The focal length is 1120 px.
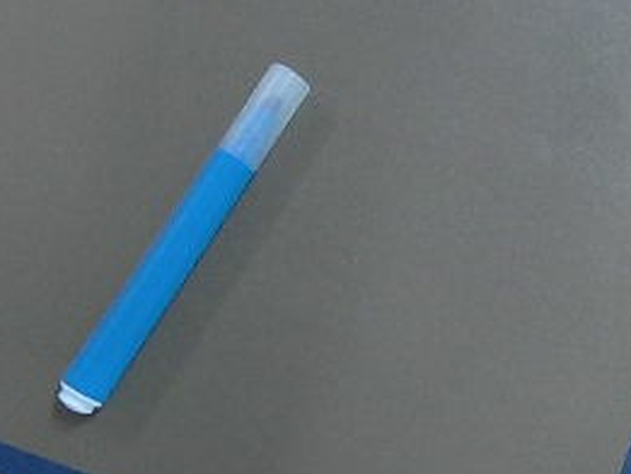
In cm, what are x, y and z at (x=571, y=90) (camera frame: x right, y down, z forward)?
(9.1, -5.2, 39.3)

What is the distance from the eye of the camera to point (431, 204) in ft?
1.273

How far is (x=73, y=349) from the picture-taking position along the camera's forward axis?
1.261 feet

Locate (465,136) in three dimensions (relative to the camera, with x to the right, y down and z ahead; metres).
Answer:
(0.053, -0.035, 0.392)

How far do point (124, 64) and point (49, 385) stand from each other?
0.113m

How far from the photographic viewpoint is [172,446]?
1.240ft

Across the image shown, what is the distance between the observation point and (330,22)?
400 mm

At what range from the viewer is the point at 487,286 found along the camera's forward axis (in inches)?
15.06

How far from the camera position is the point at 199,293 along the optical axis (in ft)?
1.266

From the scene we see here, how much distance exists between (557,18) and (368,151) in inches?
3.30

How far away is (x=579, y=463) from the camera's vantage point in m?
0.371

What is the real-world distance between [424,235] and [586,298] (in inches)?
2.39

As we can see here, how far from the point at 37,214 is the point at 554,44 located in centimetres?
18.9

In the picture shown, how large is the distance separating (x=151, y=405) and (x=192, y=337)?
1.03 inches

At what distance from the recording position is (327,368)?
1.247 feet

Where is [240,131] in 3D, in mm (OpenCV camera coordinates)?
(-25, -35, 384)

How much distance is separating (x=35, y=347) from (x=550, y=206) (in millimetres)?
181

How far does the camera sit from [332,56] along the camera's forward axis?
39.8cm
